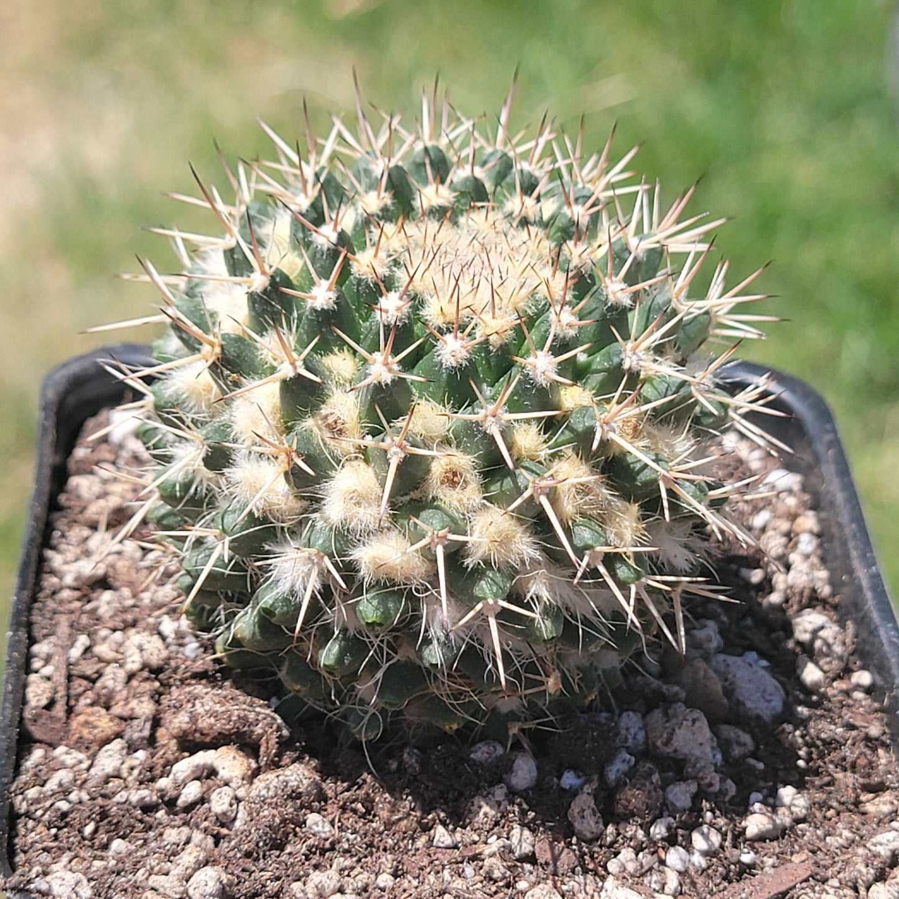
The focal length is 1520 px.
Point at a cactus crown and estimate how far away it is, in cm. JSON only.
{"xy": [440, 420], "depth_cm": 15.0}
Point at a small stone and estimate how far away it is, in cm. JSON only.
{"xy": [749, 686], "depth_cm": 18.3}
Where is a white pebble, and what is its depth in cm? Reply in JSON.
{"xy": [585, 816], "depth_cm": 16.7}
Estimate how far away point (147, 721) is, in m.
0.176
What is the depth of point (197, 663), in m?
0.183
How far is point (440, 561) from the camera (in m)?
0.146
